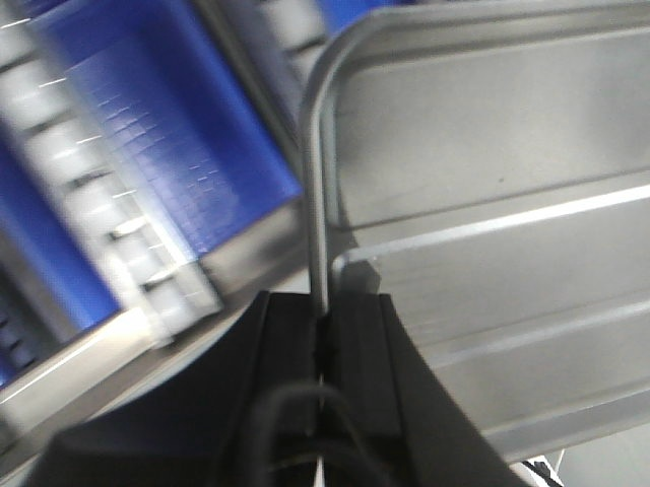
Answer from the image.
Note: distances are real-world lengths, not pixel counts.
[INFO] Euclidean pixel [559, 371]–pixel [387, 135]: 11.4 cm.
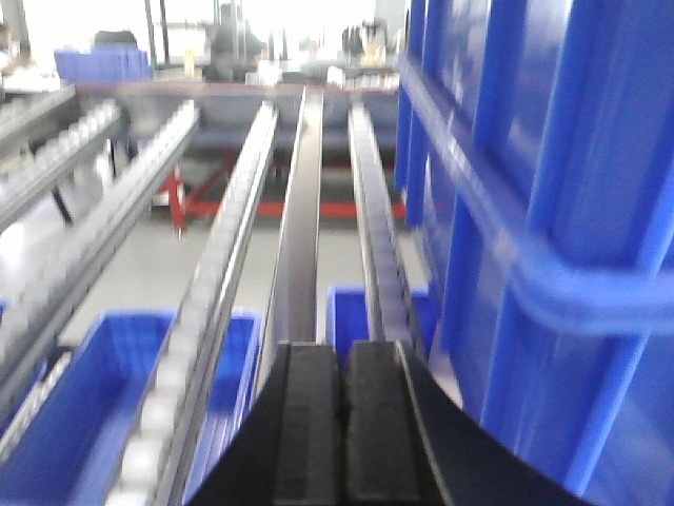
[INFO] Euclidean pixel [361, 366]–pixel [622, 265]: 14.2 cm.
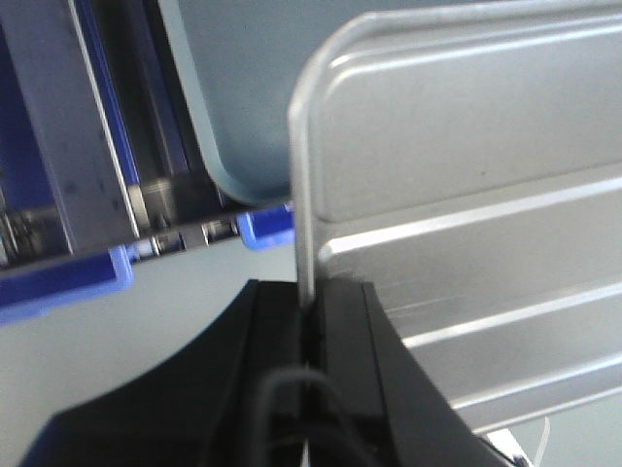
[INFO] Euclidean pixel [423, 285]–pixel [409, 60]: 7.0 cm.
